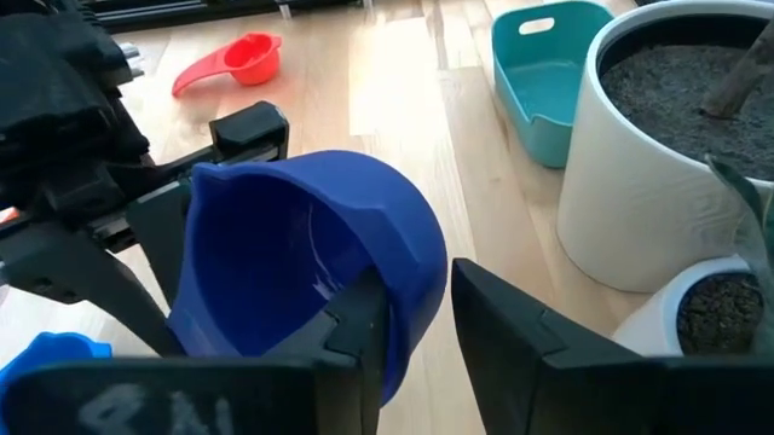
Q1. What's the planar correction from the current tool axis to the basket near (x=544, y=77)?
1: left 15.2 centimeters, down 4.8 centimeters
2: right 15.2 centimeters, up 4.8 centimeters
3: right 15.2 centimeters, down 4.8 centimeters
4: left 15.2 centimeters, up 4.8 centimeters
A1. 2: right 15.2 centimeters, up 4.8 centimeters

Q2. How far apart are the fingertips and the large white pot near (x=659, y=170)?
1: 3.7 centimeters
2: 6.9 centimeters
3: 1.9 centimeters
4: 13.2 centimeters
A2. 4: 13.2 centimeters

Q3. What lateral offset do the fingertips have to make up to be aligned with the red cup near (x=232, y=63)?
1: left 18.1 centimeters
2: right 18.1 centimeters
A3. 1: left 18.1 centimeters

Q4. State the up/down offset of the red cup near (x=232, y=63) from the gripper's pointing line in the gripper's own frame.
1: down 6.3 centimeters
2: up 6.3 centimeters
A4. 2: up 6.3 centimeters

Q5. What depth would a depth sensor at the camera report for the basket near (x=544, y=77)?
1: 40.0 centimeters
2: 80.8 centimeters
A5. 1: 40.0 centimeters

